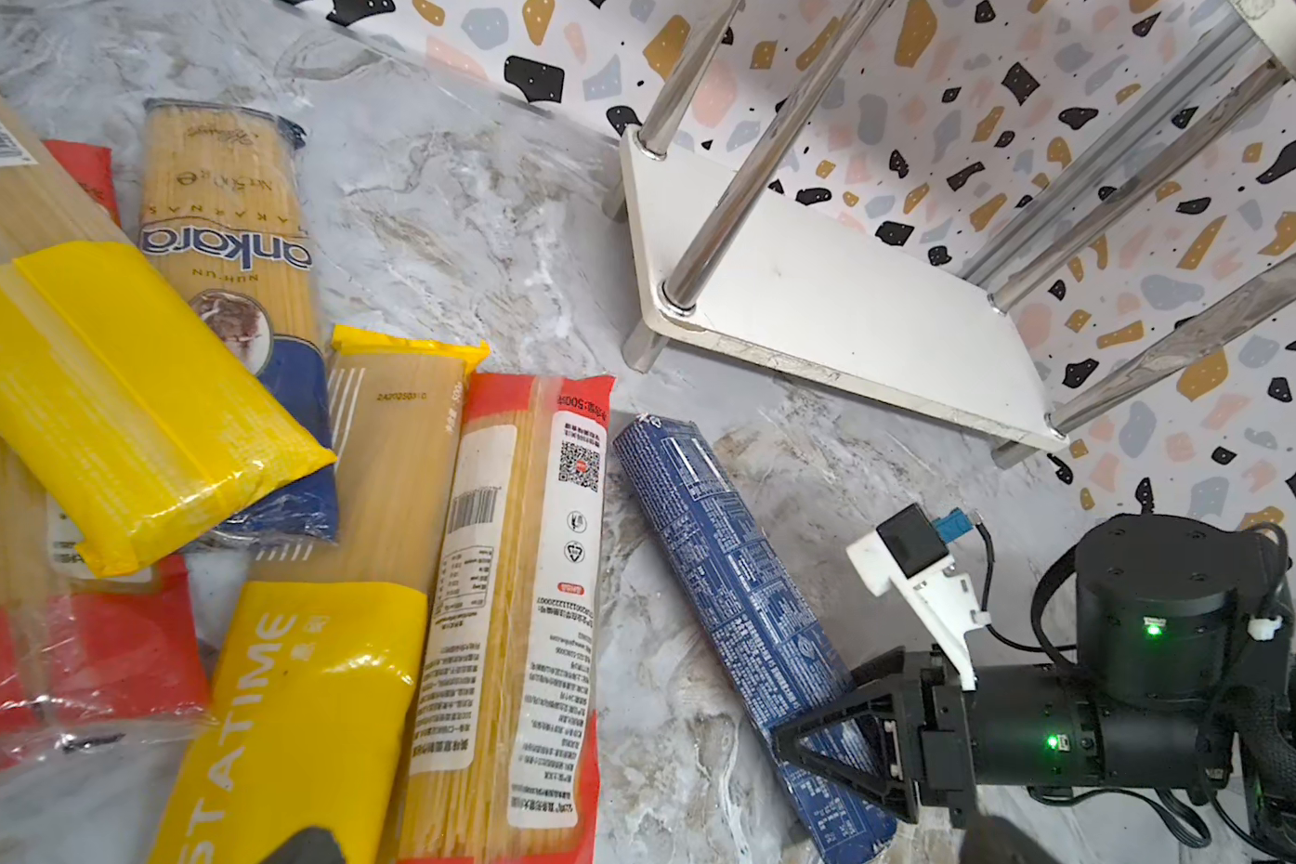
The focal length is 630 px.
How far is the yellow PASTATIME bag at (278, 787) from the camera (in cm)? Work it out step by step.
Real span ≈ 7.8 cm
Opposite edges: (183, 764), (384, 814)
Span in pixels = √((384 − 183)² + (814 − 764)²) = 207 px
Distance from the camera = focal length × real span / span in pixels = 630 × 7.8 / 207 = 23.7 cm
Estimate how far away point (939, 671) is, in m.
0.327
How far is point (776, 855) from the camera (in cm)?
35.7
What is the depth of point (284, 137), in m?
0.379
